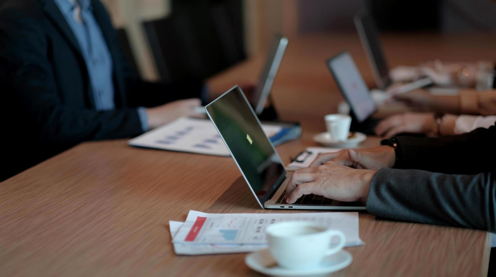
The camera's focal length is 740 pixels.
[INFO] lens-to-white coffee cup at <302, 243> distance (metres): 0.99
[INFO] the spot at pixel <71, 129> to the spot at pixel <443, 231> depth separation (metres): 0.56
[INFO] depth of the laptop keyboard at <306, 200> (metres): 1.25
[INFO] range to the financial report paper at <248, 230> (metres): 1.15
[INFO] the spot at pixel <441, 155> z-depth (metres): 1.37
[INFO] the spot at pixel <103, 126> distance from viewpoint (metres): 1.70
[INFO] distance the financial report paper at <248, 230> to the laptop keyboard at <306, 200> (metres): 0.15
